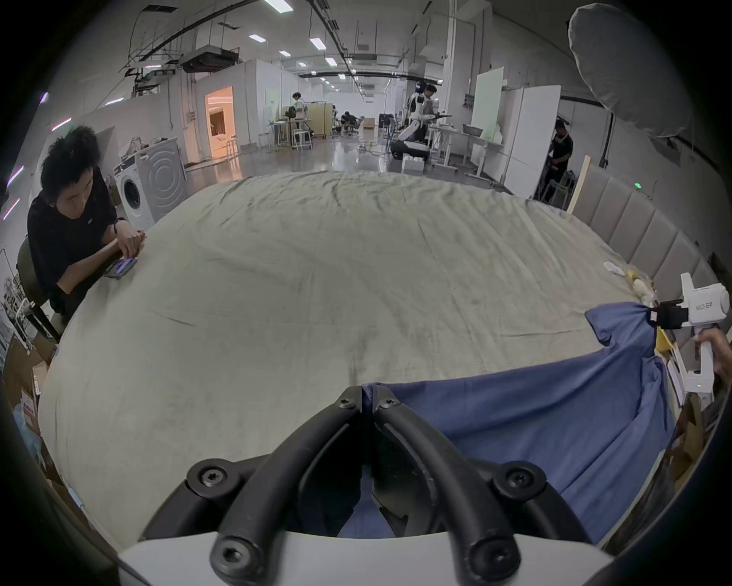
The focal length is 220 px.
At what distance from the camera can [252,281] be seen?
30.3cm

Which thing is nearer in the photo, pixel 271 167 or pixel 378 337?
pixel 378 337

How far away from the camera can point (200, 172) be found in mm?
3644

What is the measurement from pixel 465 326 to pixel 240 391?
0.278 m

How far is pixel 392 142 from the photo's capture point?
3.245 m

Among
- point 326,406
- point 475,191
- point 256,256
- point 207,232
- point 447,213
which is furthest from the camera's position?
point 475,191

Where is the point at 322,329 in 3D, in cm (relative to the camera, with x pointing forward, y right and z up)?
(25.1, -5.2, -4.2)

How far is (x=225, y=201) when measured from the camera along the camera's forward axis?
56.8cm

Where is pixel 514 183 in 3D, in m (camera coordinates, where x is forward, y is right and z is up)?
(2.420, 2.158, 1.608)

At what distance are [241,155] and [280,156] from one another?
68.09 inches

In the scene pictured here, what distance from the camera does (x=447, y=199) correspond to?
24.24 inches

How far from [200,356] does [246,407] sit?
0.095 meters

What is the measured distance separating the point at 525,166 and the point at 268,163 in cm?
430.1

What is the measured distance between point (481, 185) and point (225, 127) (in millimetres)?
6952

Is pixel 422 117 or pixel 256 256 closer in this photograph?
pixel 256 256

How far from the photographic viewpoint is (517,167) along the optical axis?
2.275 m

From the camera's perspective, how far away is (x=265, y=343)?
23.0cm

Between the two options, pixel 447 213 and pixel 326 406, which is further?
pixel 447 213

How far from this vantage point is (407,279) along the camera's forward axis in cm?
32.4

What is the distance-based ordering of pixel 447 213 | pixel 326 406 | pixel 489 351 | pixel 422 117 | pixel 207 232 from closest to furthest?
1. pixel 326 406
2. pixel 489 351
3. pixel 207 232
4. pixel 447 213
5. pixel 422 117

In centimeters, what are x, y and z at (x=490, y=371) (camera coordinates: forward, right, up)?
(21.7, 14.5, -9.1)

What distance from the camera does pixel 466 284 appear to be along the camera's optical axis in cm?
32.3

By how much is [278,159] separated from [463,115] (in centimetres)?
432.4
